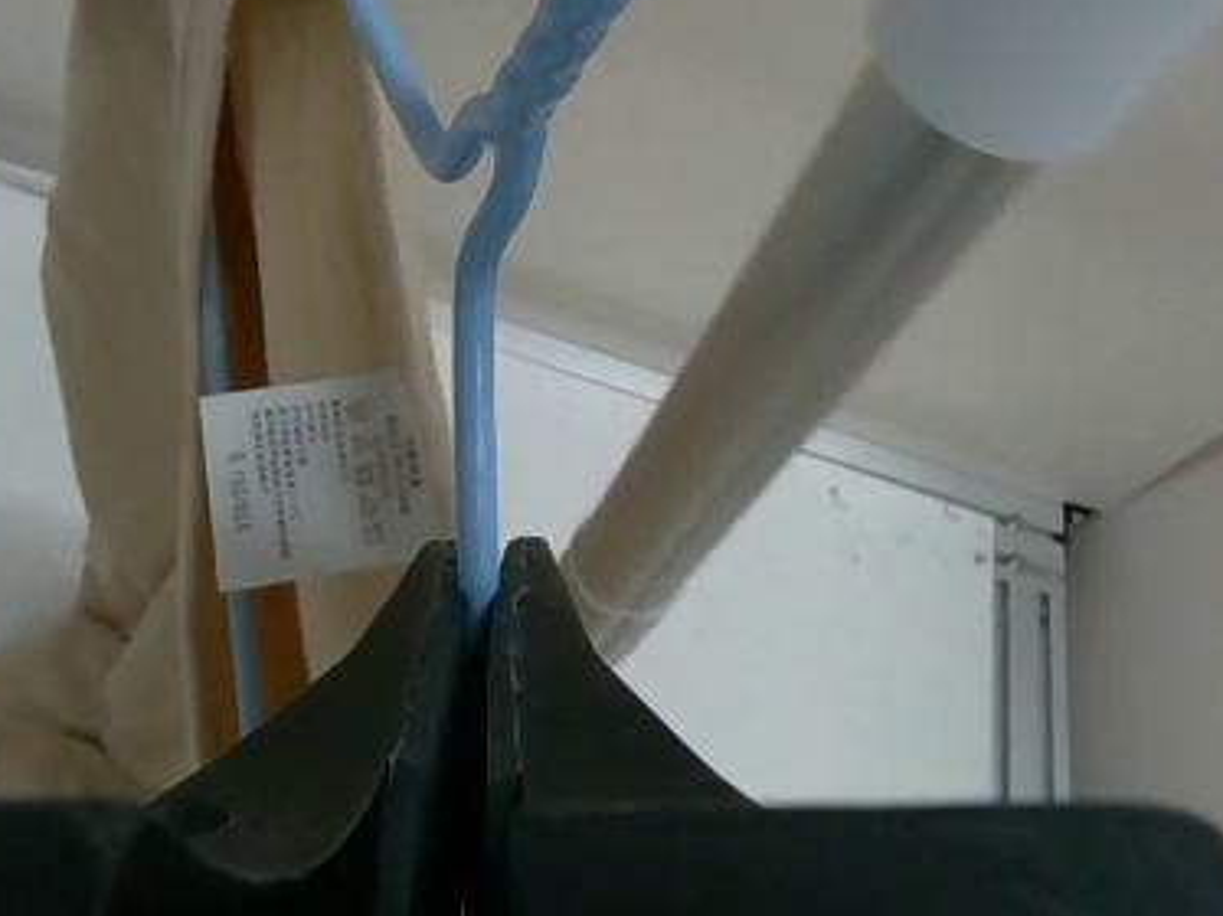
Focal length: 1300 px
- Would you mind estimating how wide the white label is, in centimetres? A rough figure will do.
- 3 centimetres
- What's the distance from my viewpoint to the white label, in centimetres? A rough figure will do.
- 18 centimetres
